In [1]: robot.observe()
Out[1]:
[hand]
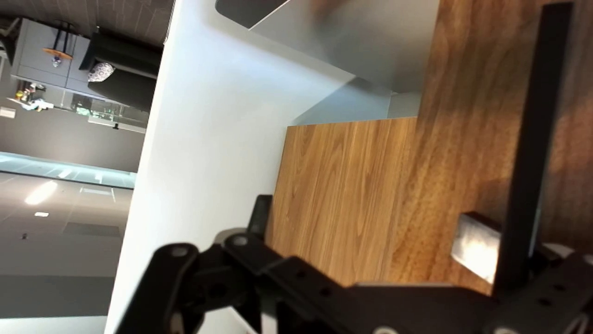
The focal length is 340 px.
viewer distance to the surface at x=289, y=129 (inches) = 35
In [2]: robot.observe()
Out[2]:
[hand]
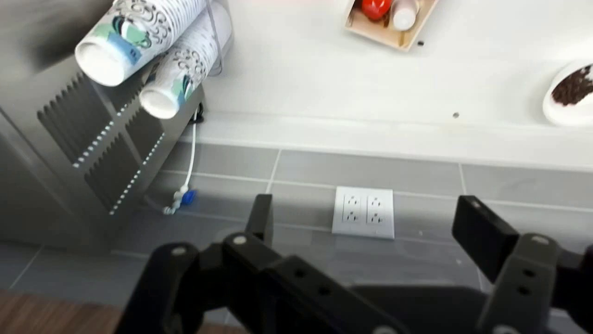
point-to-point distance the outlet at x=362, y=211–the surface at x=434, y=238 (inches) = 6
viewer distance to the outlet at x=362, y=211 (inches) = 29
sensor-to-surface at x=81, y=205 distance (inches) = 20
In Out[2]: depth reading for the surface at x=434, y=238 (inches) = 27
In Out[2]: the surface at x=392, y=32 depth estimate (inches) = 26
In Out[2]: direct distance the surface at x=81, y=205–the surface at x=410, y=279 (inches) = 23
